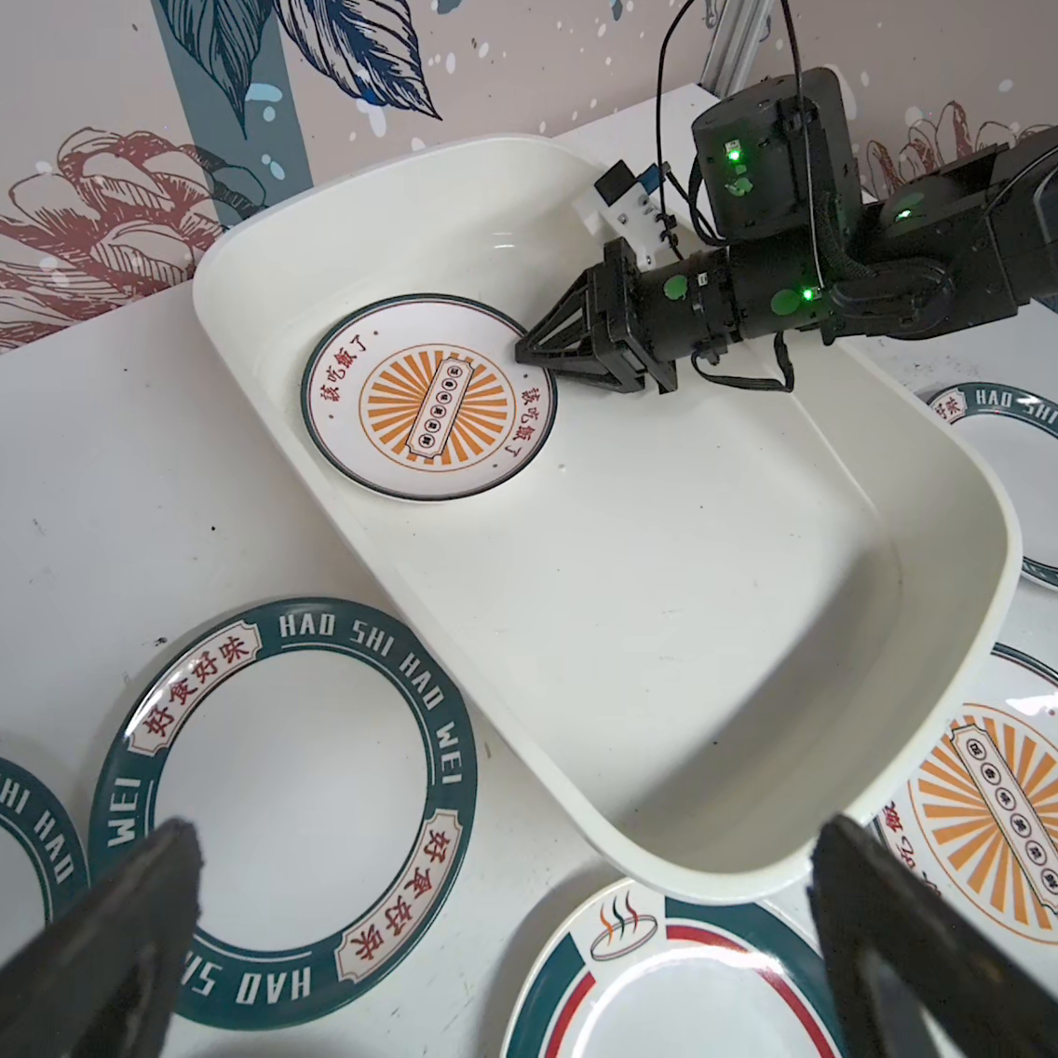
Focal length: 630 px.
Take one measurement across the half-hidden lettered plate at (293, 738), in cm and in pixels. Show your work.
True size ~ 18.1 cm
Opposite edges: (194, 637), (387, 973)
Apparent size = sqrt((387 - 194)**2 + (973 - 637)**2) = 387 px
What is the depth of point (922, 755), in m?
0.276
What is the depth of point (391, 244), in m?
0.498
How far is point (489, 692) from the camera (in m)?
0.269
